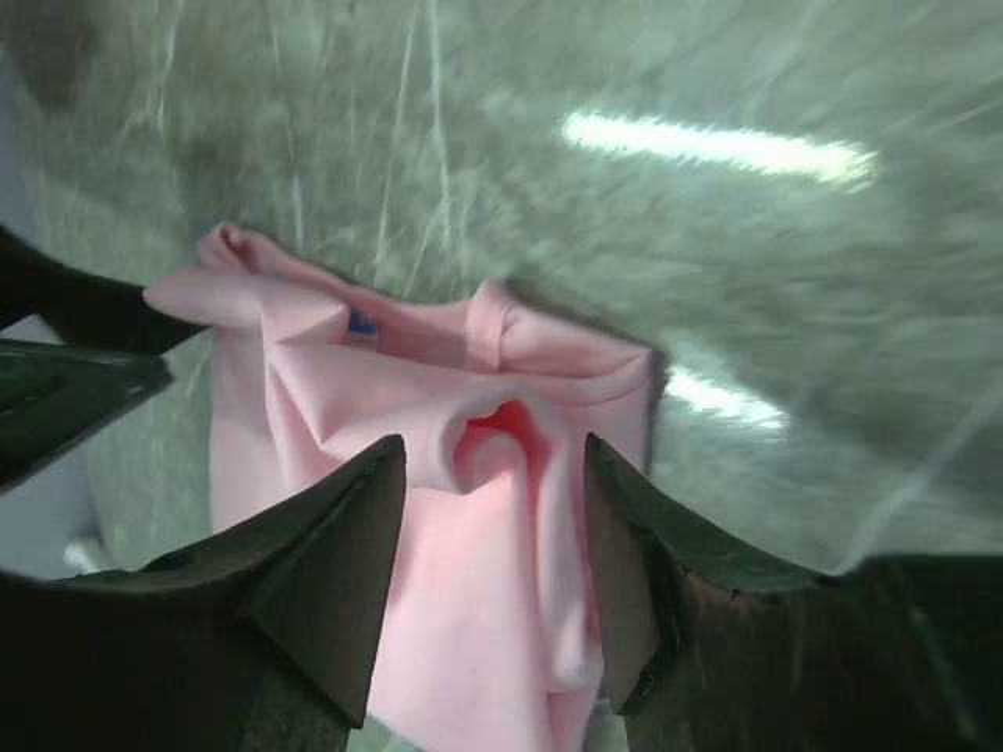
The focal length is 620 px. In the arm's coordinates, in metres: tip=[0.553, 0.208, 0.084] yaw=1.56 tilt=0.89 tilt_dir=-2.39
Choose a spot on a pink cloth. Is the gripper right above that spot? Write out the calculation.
Pink cloth: at (492, 387)
Going straight down, the gripper lands at: (596, 403)
Gap right in the image ≈ -0.016 m
Gap up in the image ≈ 0.008 m
Image right, in the arm's axes = (cos(yaw), sin(yaw)) = (cos(1.56), sin(1.56)) = (0.011, 1.000)
Image up, in the arm's axes = (-sin(yaw), cos(yaw)) = (-1.000, 0.011)
Move = gap right · image right + gap up · image up = -0.016 · (0.011, 1.000) + 0.008 · (-1.000, 0.011) = (-0.008, -0.016) m
Goal = tip + move = (0.553, 0.208) + (-0.008, -0.016) = (0.545, 0.192) m
Distance to move = √((-0.008)² + (-0.016)²) = 0.018 m
Lined up (within 0.02 m)? 0.018 < 0.02, so yes
